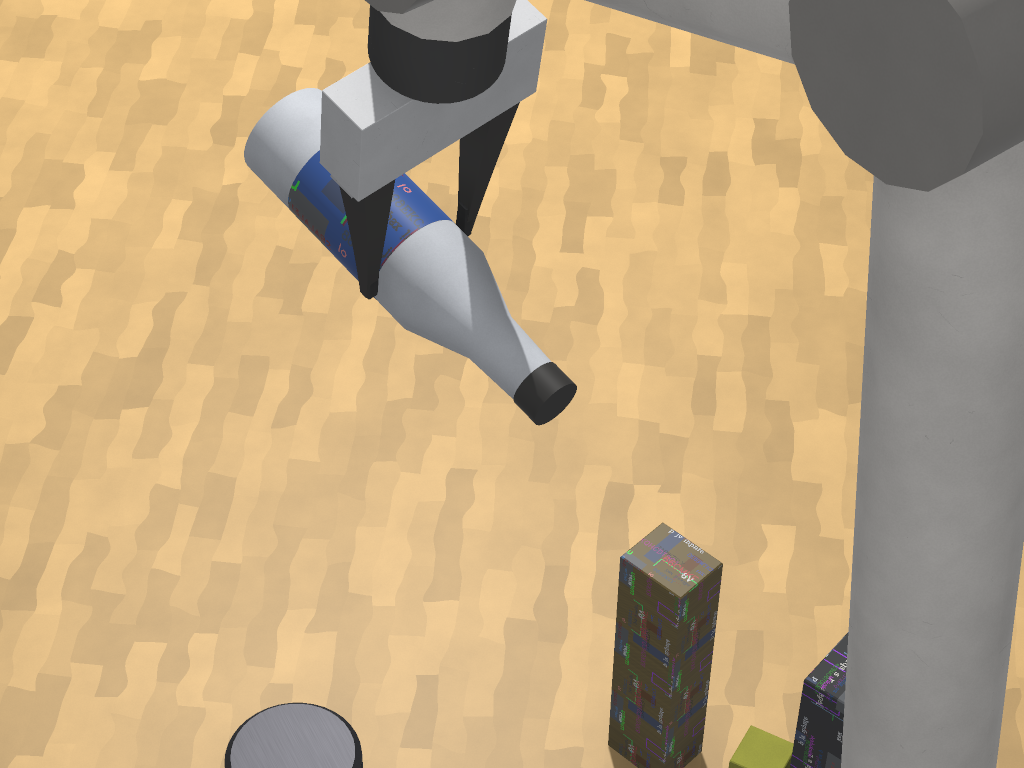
- How far is the bottle at [413, 260] from where the picture was taken in centimetres? Roughly is fine. Write numbers in words.
- One hundred twenty centimetres.
- Tell me the distance from the camera to the box at [663, 649]. Report lengths in centimetres. Roughly is fine. Write numbers in words.
- One hundred thirty-three centimetres.
- The bottle at [413, 260] to the box at [663, 649], how far in centimetres? Roughly is fine. Write numbers in words.
- Twenty-nine centimetres.
- How far do you reckon the surface at [95, 11] is from the surface at [315, 739] in centimetres? Roughly is fine. Write numbers in words.
- Eighty-six centimetres.
- which is nearer, the surface at [722, 585] or the surface at [95, 11]
- The surface at [722, 585].
